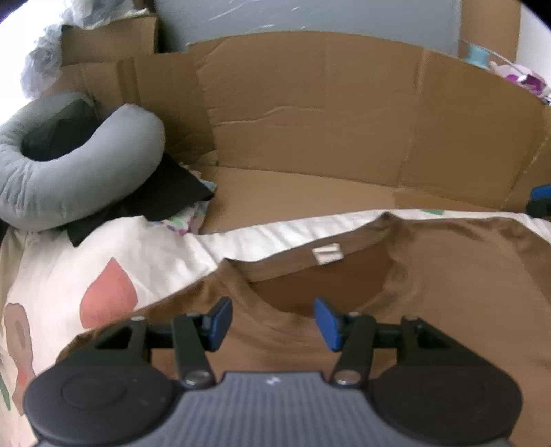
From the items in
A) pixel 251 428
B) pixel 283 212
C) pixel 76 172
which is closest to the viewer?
pixel 251 428

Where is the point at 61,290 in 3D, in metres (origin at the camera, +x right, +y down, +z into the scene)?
(-0.222, 0.047, 0.195)

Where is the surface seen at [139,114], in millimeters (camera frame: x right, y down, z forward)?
(-150, -145, 229)

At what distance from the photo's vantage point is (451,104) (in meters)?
0.220

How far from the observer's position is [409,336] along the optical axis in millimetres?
79

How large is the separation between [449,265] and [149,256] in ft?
0.970

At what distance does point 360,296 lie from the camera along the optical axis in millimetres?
192

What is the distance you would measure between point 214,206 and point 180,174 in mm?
58

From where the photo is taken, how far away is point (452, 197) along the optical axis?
0.315m

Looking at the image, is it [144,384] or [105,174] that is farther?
[105,174]

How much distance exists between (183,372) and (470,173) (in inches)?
15.44

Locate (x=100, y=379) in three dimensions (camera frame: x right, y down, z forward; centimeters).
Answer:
(-4.7, 3.6, 5.0)

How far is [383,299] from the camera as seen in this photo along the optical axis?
0.191 meters

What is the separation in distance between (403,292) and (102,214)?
293 millimetres

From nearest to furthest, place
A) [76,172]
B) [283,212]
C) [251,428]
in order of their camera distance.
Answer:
[251,428]
[76,172]
[283,212]

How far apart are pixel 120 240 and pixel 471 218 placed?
1.303ft

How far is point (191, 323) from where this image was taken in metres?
0.093

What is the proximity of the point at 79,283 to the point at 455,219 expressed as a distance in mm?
426

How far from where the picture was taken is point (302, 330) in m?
0.174

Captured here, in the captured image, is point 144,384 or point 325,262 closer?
point 144,384

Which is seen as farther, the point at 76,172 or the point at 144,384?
the point at 76,172

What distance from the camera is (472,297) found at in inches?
7.94

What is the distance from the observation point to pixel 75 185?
182 mm
